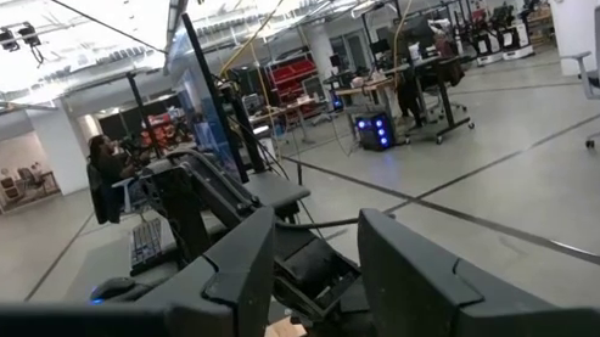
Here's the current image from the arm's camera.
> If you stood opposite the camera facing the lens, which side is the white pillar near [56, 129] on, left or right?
Right
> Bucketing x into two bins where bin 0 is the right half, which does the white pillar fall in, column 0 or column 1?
Column 1
